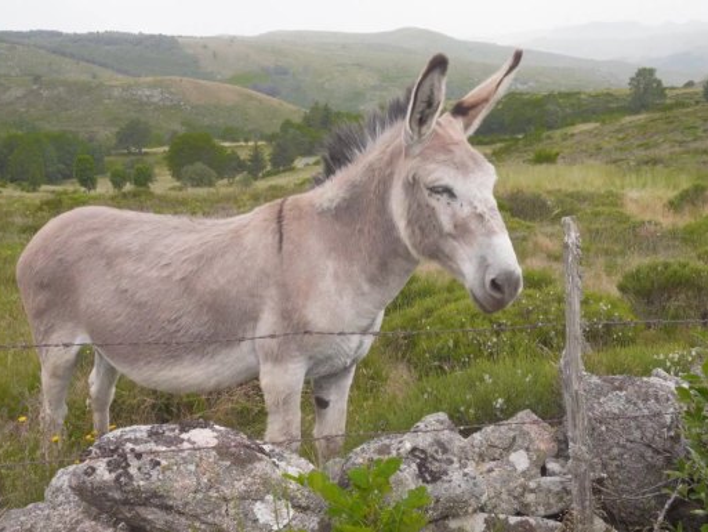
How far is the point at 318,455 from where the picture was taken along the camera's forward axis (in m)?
3.82

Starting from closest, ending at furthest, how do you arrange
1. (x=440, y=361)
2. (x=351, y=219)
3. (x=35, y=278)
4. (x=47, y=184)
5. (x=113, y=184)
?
1. (x=351, y=219)
2. (x=35, y=278)
3. (x=440, y=361)
4. (x=113, y=184)
5. (x=47, y=184)

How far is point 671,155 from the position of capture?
1093 inches

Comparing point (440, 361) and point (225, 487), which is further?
point (440, 361)

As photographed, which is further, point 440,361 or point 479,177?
point 440,361

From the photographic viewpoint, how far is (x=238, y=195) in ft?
77.2

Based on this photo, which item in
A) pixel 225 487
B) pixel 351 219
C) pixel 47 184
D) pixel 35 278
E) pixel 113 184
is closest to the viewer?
pixel 225 487

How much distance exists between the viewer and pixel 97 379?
446 centimetres

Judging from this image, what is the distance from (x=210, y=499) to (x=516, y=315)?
4.93 m

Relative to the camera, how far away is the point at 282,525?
2.50 metres

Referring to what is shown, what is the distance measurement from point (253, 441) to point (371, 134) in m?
1.92

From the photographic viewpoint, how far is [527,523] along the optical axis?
9.49ft

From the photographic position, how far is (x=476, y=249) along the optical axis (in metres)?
2.80

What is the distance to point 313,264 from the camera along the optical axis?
334cm

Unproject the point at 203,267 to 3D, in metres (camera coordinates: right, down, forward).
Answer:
(-0.91, 0.01, 3.64)

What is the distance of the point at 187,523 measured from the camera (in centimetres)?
248

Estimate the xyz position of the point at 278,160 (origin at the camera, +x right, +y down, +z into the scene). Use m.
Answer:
(-8.67, -11.95, 68.64)

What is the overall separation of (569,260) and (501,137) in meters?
59.1

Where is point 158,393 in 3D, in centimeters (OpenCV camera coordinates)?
(-179, 116, 544)

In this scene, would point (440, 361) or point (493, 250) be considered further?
point (440, 361)

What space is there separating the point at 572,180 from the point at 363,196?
18.2 meters

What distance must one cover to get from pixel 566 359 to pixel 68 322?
3131 mm

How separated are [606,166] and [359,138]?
74.1 feet
